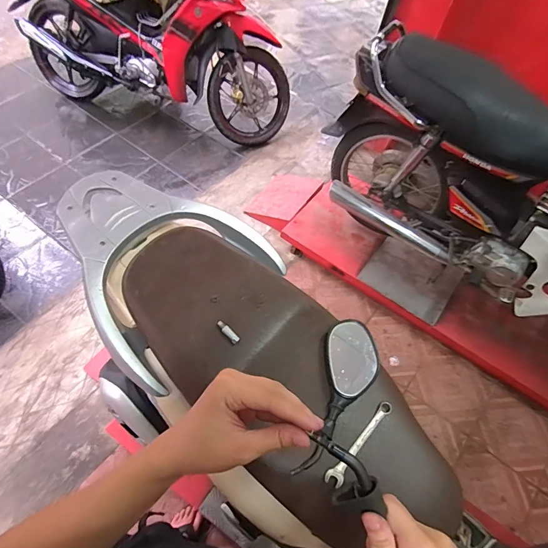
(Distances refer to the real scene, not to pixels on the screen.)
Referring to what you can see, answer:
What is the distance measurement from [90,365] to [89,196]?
1027mm

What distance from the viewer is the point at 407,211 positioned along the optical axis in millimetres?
1583

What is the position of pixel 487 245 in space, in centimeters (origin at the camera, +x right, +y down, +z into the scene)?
(80.5, -10.1, 147.9)

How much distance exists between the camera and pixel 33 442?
4.301ft

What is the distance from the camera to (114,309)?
2.228 feet

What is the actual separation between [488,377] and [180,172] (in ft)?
6.33

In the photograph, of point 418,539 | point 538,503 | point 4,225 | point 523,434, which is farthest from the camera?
point 4,225

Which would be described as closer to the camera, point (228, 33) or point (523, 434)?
point (523, 434)

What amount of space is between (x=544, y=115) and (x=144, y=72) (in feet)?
6.49

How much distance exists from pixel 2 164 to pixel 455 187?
237.8 centimetres

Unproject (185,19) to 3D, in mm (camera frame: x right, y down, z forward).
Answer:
(-454, -1287, 2038)

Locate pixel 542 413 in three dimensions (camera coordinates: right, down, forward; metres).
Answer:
(1.122, 0.590, 1.576)

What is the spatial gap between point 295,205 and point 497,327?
3.537 ft

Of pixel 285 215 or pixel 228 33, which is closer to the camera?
pixel 285 215

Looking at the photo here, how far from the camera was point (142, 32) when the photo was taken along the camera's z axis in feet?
7.20

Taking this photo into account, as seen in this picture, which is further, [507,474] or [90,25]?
[90,25]

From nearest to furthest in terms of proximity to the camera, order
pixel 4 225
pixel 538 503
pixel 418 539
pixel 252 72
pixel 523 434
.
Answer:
pixel 418 539 < pixel 538 503 < pixel 523 434 < pixel 4 225 < pixel 252 72

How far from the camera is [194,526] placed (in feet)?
3.90

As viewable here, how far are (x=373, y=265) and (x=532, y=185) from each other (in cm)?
65.9

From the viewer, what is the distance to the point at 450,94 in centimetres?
126.8

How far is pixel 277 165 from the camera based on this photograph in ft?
7.50

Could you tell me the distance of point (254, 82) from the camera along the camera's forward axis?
2313mm

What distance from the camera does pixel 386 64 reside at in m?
1.30
